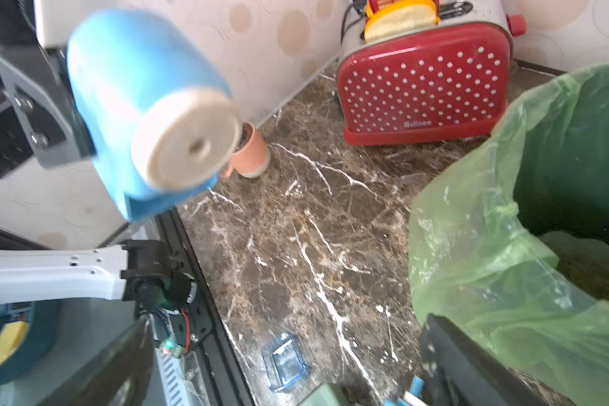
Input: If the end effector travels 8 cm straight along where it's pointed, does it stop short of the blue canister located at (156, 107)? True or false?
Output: false
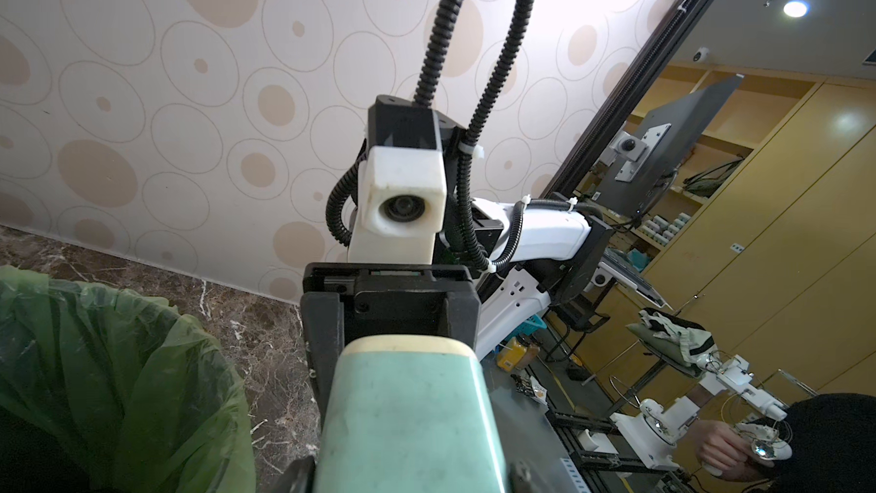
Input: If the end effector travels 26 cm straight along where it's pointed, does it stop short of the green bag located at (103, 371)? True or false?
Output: false
